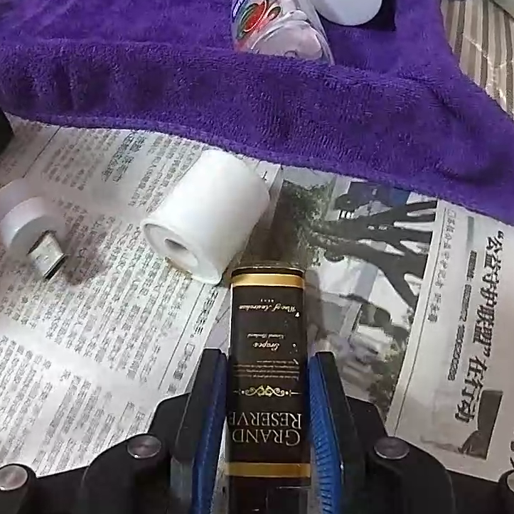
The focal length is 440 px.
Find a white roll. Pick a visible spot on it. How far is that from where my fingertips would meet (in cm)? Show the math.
Where the fingertips would meet: at (271, 373), depth ≈ 12.9 cm
White roll: at (205, 214), depth ≈ 11.9 cm
Forward = object depth - fingertip depth = 11.9 - 12.9 = -1.0 cm
Right of the fingertips ≈ -1.8 cm
Down from the fingertips ≈ -4.7 cm
Distance = √(forward² + right² + down²) = √((-1.0)² + (-1.8)² + (-4.7)²) = 5.1 cm
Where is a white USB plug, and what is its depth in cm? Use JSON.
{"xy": [29, 225], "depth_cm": 12.4}
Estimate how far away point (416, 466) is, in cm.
7.2
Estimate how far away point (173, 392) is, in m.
0.122
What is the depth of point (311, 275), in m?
0.140
